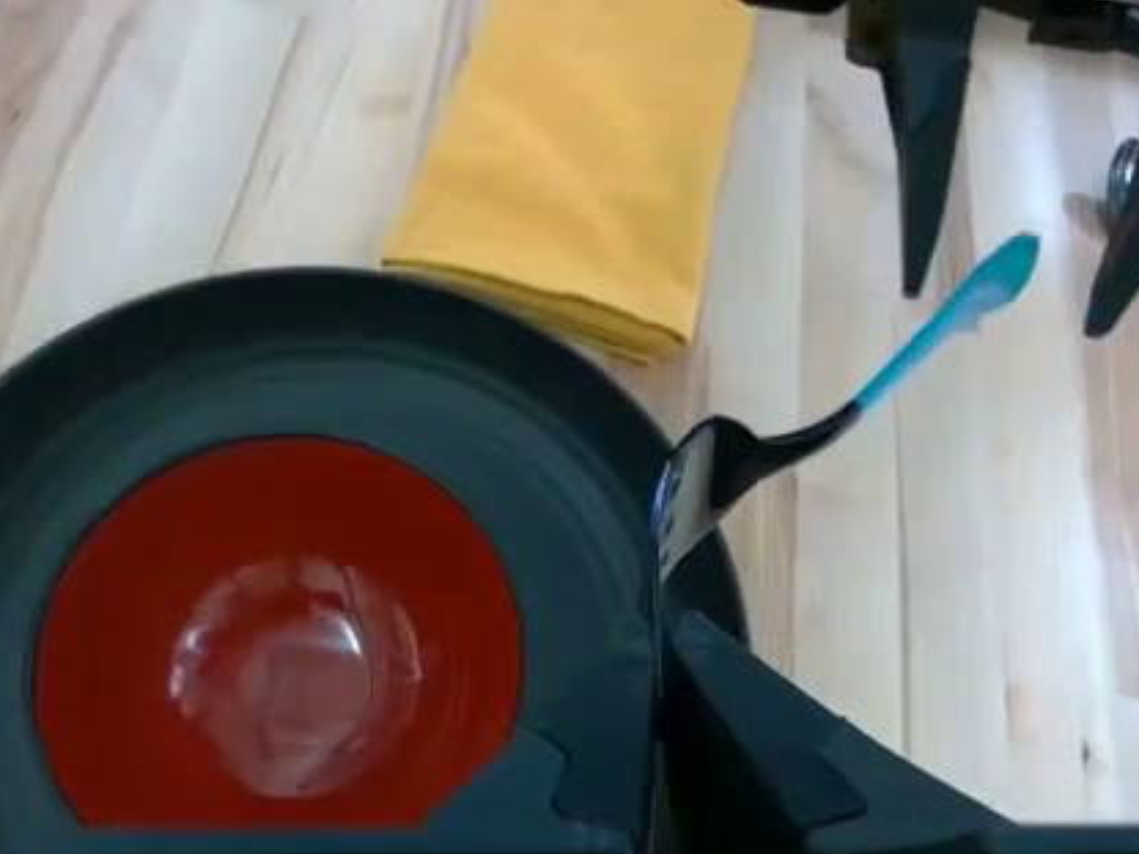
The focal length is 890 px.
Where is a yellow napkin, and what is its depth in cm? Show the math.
Position in the image: (588, 144)
Endpoints: (449, 88), (715, 192)
Size in the image = √((715 - 449)² + (192 - 88)²) = 286 px
Physical size ≈ 11.5 cm
Depth = focal length · physical size / size in the image = 890 · 11.5 / 286 = 35.8 cm
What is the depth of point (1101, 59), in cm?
48.5
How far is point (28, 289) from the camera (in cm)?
29.8
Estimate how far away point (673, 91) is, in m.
0.38
